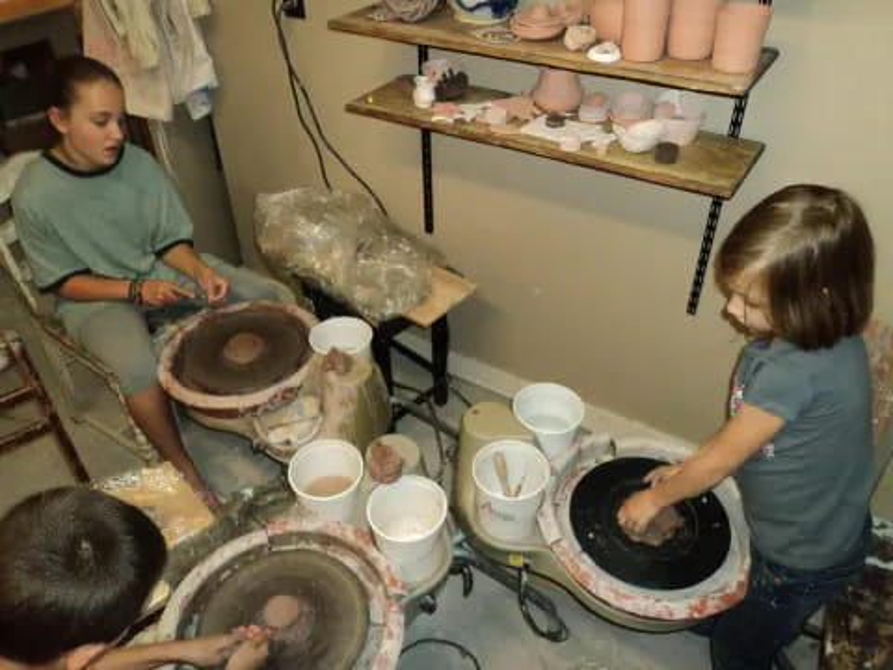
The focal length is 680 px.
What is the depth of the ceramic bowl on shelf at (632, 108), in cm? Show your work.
Edge pixels: (611, 108), (654, 108)
Physical span: about 10.3 cm
Span in pixels = 654 - 611 = 43 px
Distance = focal length * physical span / span in pixels = 680 * 10.3 / 43 = 162.9 cm
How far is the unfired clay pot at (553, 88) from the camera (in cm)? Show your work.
Edge pixels: (530, 93), (583, 93)
Physical span: about 13.3 cm
Span in pixels = 583 - 530 = 53 px
Distance = focal length * physical span / span in pixels = 680 * 13.3 / 53 = 170.6 cm
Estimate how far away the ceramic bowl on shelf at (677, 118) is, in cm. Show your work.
Edge pixels: (680, 90), (680, 146)
Physical span: about 13.2 cm
Span in pixels = 146 - 90 = 56 px
Distance = focal length * physical span / span in pixels = 680 * 13.2 / 56 = 160.3 cm
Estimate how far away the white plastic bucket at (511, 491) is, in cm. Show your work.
Edge pixels: (512, 439), (512, 544)
Physical span: about 23.6 cm
Span in pixels = 544 - 439 = 105 px
Distance = focal length * physical span / span in pixels = 680 * 23.6 / 105 = 152.8 cm
